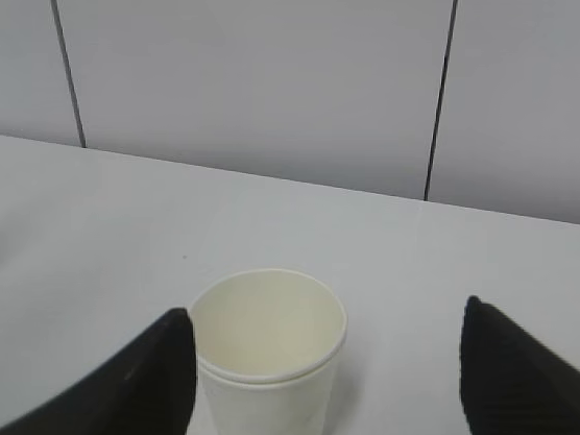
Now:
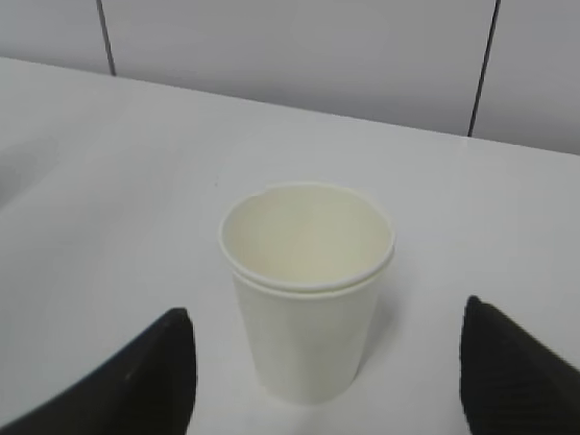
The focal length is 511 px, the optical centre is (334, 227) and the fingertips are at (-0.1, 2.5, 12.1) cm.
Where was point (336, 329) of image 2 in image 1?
[297, 413]
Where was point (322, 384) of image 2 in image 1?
out of view
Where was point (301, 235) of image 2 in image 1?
[265, 319]
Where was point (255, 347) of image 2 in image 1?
[223, 433]
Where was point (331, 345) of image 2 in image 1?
[293, 428]
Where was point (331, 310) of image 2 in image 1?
[291, 397]
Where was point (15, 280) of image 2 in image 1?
out of view
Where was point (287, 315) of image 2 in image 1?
[252, 404]
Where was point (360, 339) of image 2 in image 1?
[321, 418]
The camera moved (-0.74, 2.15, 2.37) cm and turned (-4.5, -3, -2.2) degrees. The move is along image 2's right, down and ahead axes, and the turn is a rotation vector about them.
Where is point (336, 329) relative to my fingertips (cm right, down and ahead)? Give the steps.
Same point in image 1: (297, 413)
Lens distortion: small
Corrected for the turn = (297, 413) rotated by (4.5, 3, 2.2) degrees = (318, 367)
Parallax in y = 367 - 329 = 38 px
Pixels from centre = 367 - 227 = 140 px
Depth = (focal length * move down - pixels from centre * move ahead) / parallax = (511 * 2.15 - 140 * 2.37) / 38 = (1098.65 - 331.8) / 38 = 766.85 / 38 = 20.2 cm
Right of the camera = (x - centre x) * depth / focal length = (336 - 334) * 20.2 / 511 = 0.1 cm
Down from the camera = (y - centre y) * depth / focal length = (329 - 227) * 20.2 / 511 = 4.0 cm
From the fingertips = (right, down, depth) - fingertips = (0.1, 4.0, 20.2) - (-0.1, 2.5, 12.1) = (0.2, 1.5, 8.1) cm
Between the fingers? no
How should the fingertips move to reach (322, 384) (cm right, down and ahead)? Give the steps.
Same point in image 1: out of view, so can't triangulate
Depth by eye ~ 23.4 cm
Right of the camera = (x - centre x) * depth / focal length = (322 - 334) * 23.4 / 511 = -0.5 cm
Down from the camera = (y - centre y) * depth / focal length = (384 - 227) * 23.4 / 511 = 7.2 cm
From the fingertips = (right, down, depth) - fingertips = (-0.5, 7.2, 23.4) - (-0.1, 2.5, 12.1) = (-0.4, 4.7, 11.3) cm
Between the fingers? no
